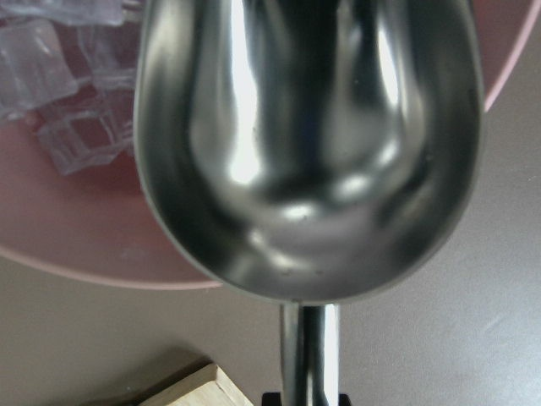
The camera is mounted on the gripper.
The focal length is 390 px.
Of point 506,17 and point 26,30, point 506,17 is higher.
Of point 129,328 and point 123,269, point 129,328 is lower.
